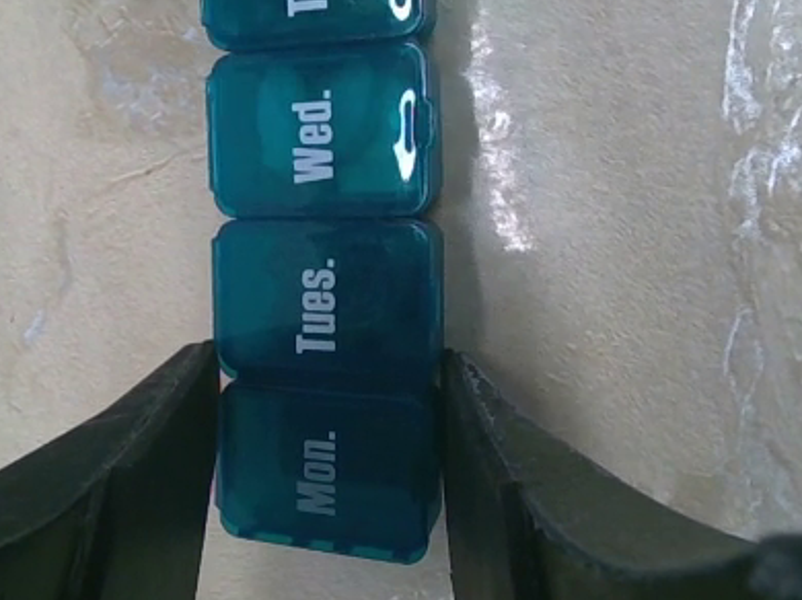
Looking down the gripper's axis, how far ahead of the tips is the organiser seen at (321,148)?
The organiser seen at (321,148): 0.7 in.

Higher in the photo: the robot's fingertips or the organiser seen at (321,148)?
The organiser seen at (321,148) is higher in the photo.

